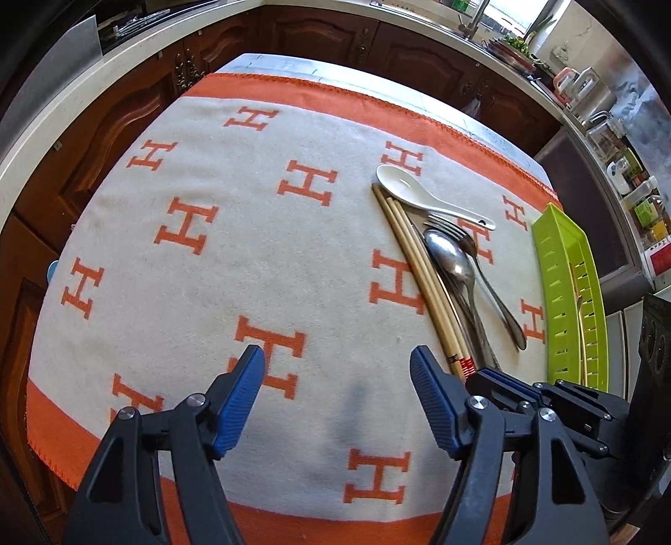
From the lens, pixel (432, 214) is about 23cm away.
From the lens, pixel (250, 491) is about 12cm away.
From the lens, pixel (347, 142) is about 24cm away.
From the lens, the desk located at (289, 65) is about 31cm away.
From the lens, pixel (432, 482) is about 14cm away.
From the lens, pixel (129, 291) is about 15cm away.
